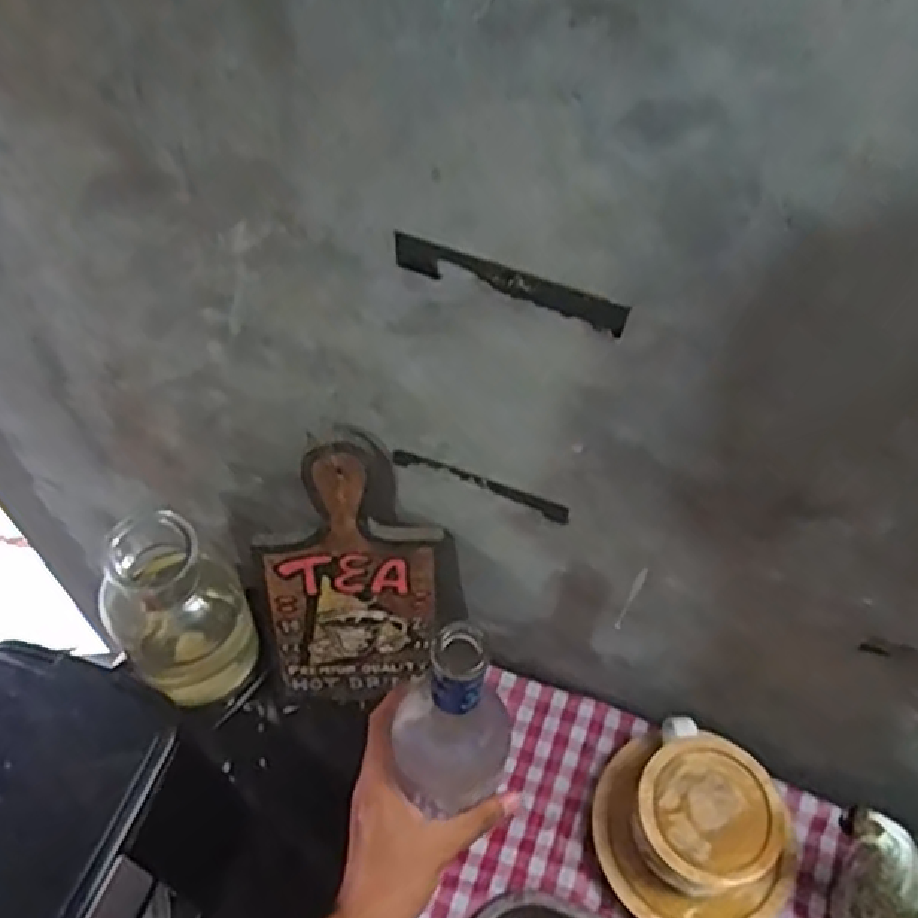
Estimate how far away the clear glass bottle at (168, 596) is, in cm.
66.6
